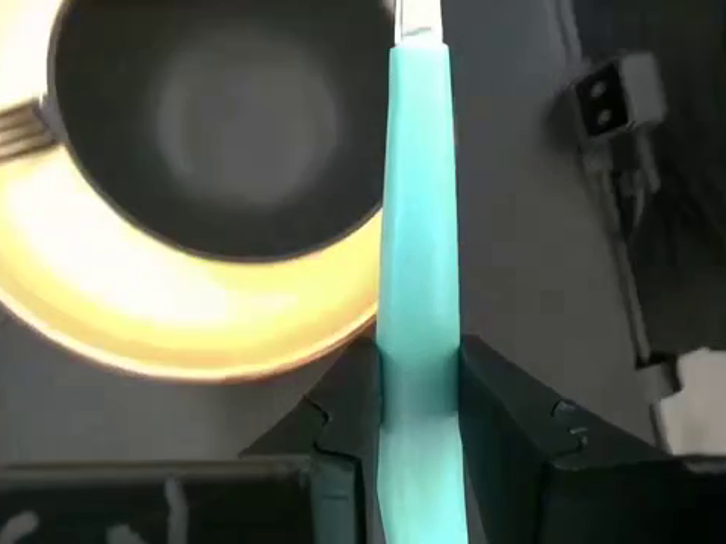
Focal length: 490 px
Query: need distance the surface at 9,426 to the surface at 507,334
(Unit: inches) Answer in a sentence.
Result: The direct distance between the surface at 9,426 and the surface at 507,334 works out to 11.2 inches.
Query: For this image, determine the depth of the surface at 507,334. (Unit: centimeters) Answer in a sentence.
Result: From the viewpoint of this photo, the surface at 507,334 is 31.5 centimeters away.
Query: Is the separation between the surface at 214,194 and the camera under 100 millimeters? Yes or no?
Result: no
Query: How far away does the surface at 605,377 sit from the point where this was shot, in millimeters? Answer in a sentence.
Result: Looking through the camera, the surface at 605,377 is about 328 millimeters away.
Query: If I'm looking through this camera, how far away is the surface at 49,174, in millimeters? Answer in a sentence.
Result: The distance from the camera to the surface at 49,174 is 253 millimeters.
